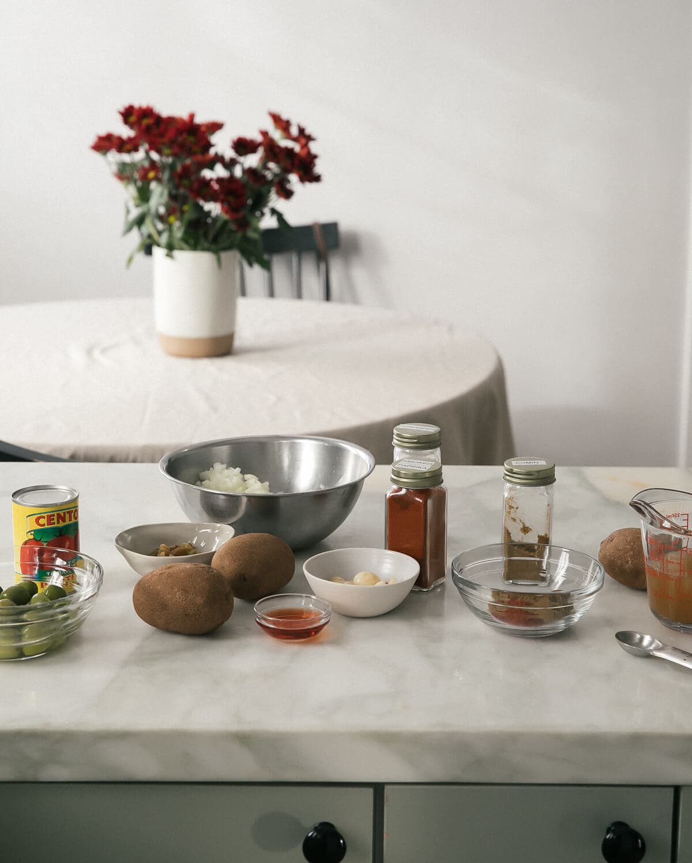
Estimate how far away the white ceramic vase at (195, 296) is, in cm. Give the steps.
Opposite edges: (195, 251), (195, 358)
Physical size: about 23.8 cm
Apparent size = 358 - 251 = 107 px
Focal length: about 950 px
Distance = focal length * physical size / apparent size = 950 * 23.8 / 107 = 211.3 cm
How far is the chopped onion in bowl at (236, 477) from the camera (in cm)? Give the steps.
Opposite edges: (200, 474), (270, 488)
Physical size: about 8.2 cm
Apparent size = sqrt((270 - 200)^2 + (488 - 474)^2) = 71 px
Distance = focal length * physical size / apparent size = 950 * 8.2 / 71 = 109.7 cm
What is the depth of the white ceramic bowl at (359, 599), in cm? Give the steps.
Opposite edges: (302, 571), (419, 571)
Physical size: about 11.2 cm
Apparent size = 419 - 302 = 117 px
Distance = focal length * physical size / apparent size = 950 * 11.2 / 117 = 90.9 cm
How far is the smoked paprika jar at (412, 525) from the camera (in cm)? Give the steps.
Opposite edges: (415, 459), (415, 590)
Physical size: about 12.8 cm
Apparent size = 590 - 459 = 131 px
Distance = focal length * physical size / apparent size = 950 * 12.8 / 131 = 92.8 cm
